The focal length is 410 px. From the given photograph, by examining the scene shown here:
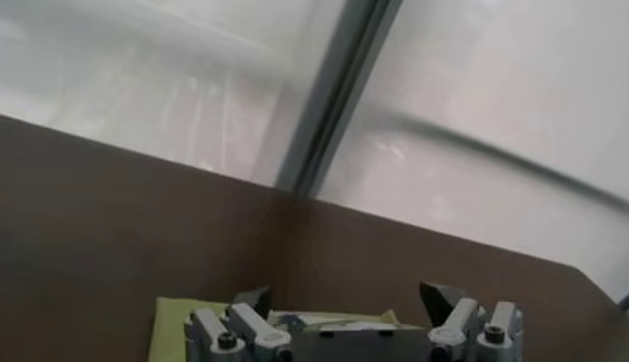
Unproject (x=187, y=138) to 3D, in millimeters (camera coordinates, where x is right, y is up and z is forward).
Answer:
(-240, 81, 781)

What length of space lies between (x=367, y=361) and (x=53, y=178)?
1.553 feet

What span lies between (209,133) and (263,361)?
0.68m

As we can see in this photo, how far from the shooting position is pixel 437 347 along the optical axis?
0.505 feet

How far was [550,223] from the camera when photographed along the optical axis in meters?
0.98

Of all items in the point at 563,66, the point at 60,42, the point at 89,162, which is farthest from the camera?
the point at 563,66

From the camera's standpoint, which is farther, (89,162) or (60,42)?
(60,42)

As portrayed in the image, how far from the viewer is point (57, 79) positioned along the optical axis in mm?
693

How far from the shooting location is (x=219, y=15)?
694 millimetres

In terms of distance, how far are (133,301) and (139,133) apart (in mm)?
453

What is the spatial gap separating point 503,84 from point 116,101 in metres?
0.74

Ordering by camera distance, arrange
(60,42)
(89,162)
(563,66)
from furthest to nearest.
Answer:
(563,66) → (60,42) → (89,162)

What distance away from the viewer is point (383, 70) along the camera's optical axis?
786mm

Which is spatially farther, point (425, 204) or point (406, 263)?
point (425, 204)

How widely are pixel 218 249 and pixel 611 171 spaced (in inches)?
36.68

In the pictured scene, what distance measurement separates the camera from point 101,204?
479 millimetres

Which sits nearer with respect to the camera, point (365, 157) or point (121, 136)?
point (121, 136)

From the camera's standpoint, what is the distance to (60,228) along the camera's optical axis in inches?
16.80

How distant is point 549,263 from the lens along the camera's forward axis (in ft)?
2.62

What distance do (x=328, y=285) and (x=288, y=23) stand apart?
0.47 metres

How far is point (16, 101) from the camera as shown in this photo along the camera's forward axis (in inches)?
27.37

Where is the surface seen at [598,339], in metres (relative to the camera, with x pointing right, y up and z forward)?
(0.464, -0.258, 0.621)

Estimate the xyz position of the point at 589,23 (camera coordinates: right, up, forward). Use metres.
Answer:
(0.535, 0.306, 0.768)
